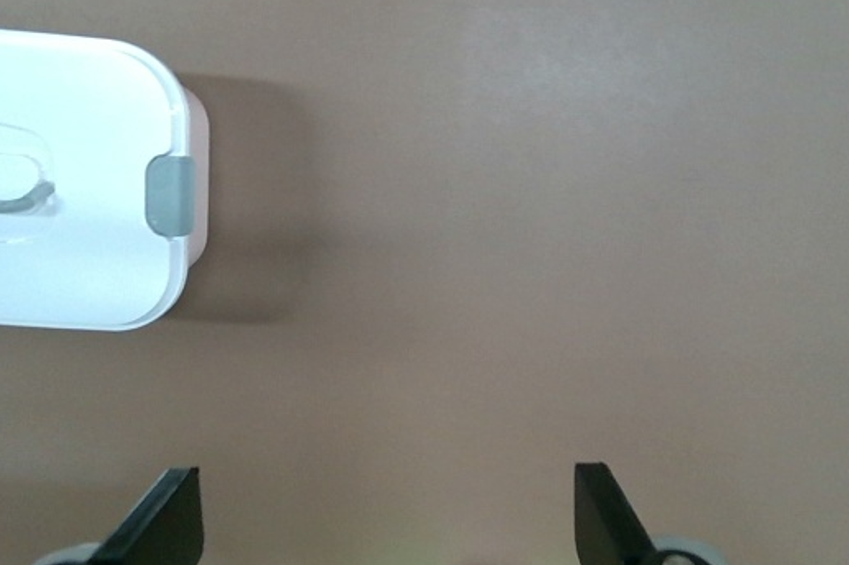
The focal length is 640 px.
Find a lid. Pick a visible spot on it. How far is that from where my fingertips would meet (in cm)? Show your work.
Where the fingertips would meet: pixel (389, 477), depth ≈ 16.4 cm
Lid: pixel (50, 165), depth ≈ 50.3 cm
Ahead = object depth − fingertip depth = 50.3 − 16.4 = 33.9 cm
Right of the fingertips ≈ -29.3 cm
Down from the fingertips ≈ -12.4 cm
Straight-line distance = √(ahead² + right² + down²) = √(33.9² + (-29.3)² + (-12.4)²) = 46.5 cm
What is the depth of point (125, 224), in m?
0.511
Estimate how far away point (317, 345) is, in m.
0.697
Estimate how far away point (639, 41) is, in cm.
64.1
